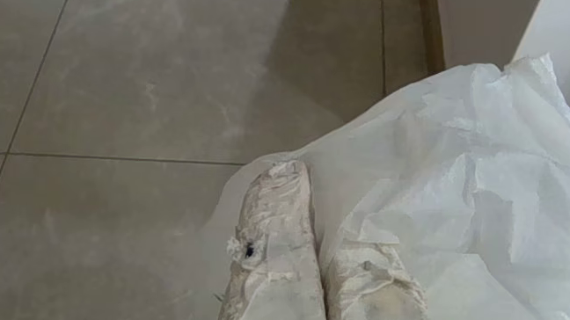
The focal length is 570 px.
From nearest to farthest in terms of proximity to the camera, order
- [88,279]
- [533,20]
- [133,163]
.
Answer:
[533,20] < [88,279] < [133,163]

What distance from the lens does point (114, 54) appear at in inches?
40.74

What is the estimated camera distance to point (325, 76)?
100.0 cm

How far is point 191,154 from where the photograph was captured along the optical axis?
2.971ft

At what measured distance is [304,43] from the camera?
1.046 m

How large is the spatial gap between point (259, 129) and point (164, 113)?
16.2 centimetres

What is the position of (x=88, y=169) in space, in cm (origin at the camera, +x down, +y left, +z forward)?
(1.5, 31.4, 89.1)

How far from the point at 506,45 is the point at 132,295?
1.858ft

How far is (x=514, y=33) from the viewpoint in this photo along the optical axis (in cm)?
63.2

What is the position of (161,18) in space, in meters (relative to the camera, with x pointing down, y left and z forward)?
(-0.265, 0.235, 1.088)

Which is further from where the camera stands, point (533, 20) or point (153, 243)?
point (153, 243)

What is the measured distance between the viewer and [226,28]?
1070 mm

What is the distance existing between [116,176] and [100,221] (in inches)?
3.29

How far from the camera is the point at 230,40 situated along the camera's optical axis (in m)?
1.051

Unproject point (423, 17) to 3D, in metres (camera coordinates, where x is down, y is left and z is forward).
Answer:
(-0.257, -0.249, 1.070)

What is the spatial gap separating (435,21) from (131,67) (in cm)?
53.0

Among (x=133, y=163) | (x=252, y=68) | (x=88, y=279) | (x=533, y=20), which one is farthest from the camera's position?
(x=252, y=68)

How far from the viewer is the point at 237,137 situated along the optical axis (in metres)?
0.923

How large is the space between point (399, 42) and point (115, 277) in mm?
634

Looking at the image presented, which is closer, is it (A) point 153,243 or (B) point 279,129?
(A) point 153,243

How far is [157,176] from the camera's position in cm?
88.3

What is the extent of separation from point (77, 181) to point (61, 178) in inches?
1.16

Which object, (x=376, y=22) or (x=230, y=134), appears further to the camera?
(x=376, y=22)
